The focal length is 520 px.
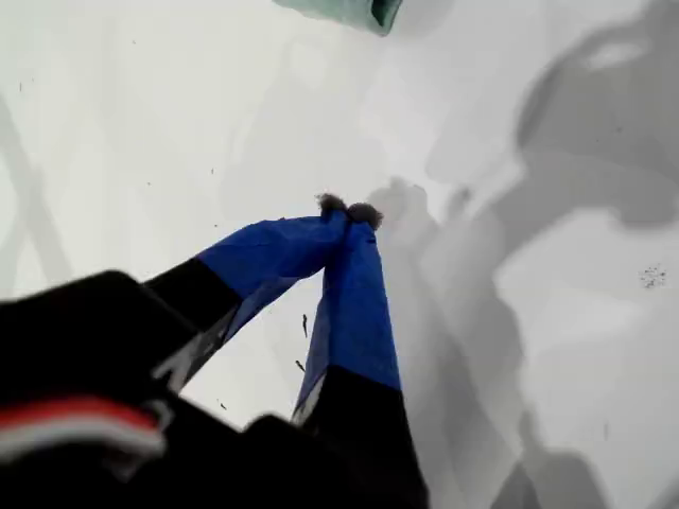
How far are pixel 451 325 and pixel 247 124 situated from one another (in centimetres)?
11.4

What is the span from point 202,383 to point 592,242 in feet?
0.577

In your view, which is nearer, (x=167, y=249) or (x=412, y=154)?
(x=412, y=154)

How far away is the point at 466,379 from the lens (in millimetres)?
176

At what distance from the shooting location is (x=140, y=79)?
242 mm

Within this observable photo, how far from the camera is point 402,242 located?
18.3 cm

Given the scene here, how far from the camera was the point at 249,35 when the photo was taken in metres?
0.208

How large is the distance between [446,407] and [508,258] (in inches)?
2.24

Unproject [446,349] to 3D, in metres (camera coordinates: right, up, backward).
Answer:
(0.038, -0.032, -0.178)

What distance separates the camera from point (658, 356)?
14.6cm

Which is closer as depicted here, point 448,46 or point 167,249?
point 448,46

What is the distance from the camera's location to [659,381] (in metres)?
0.146

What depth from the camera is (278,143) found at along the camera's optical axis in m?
0.207

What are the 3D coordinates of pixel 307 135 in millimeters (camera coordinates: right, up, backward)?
(-11, 46, -199)

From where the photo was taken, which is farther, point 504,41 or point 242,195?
point 242,195

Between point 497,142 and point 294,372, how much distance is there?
0.119 m

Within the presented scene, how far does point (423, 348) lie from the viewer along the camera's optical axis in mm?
183
